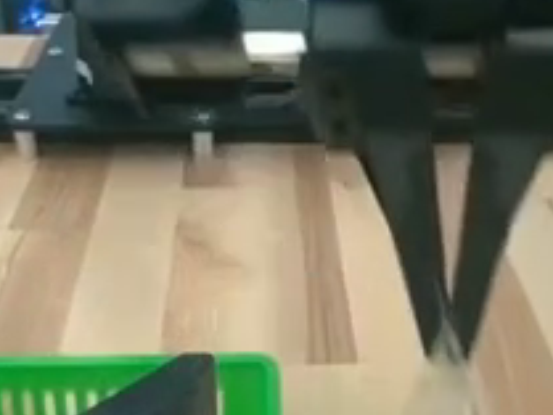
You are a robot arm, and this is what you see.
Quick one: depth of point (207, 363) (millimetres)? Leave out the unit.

103

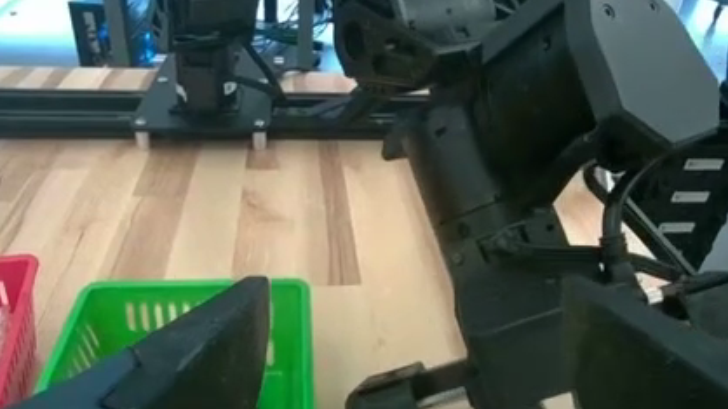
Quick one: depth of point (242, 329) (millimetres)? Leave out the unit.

87

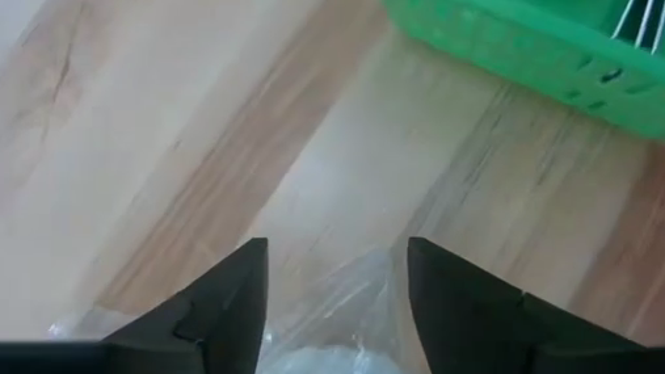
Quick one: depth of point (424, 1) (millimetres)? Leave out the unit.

105

